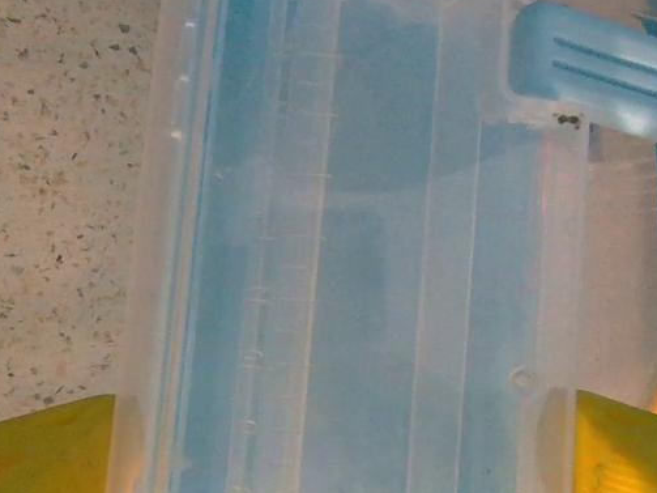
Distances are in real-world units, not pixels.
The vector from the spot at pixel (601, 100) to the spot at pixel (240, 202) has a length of 4 in.
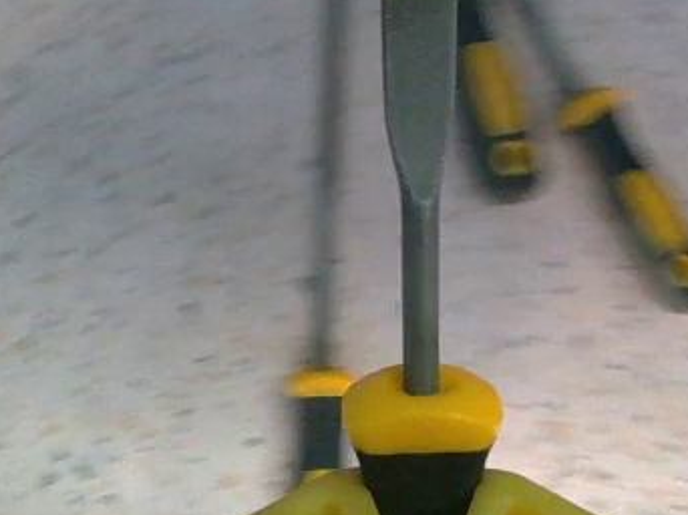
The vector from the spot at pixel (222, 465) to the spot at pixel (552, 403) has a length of 3 in.
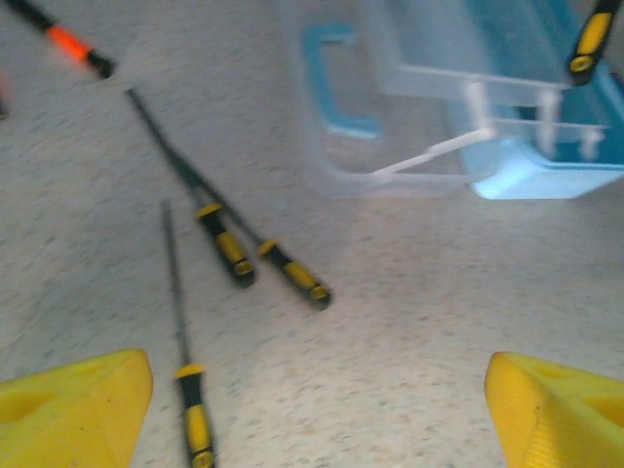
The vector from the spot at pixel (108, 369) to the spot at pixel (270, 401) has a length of 7 in.
